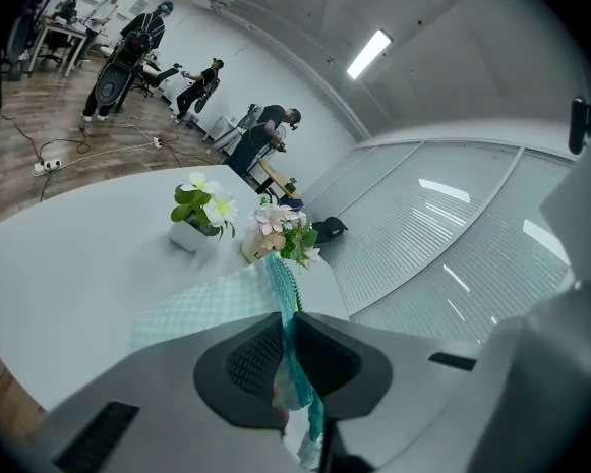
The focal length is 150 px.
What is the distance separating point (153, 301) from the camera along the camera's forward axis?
16.0cm

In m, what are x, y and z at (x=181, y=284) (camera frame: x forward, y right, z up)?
(0.217, -0.193, -0.082)

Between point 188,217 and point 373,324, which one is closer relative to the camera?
point 188,217

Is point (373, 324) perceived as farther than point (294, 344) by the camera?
Yes

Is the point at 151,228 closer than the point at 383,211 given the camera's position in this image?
Yes

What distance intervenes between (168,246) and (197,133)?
4.120 meters

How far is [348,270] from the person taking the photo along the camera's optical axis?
101.2 centimetres

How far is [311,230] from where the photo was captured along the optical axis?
39.1 cm

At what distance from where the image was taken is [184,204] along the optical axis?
19.9 cm

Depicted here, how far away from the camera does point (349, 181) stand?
208.9 cm

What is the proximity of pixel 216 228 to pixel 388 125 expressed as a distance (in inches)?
152.58

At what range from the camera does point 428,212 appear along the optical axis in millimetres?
817

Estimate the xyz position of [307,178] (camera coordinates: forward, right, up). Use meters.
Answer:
(3.474, 0.292, 1.357)

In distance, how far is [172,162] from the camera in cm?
150.8

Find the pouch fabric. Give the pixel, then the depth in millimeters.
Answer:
[286,287], 119 millimeters

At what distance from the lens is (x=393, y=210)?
1091mm

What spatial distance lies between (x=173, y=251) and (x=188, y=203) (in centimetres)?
11.1

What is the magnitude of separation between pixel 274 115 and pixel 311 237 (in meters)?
1.742
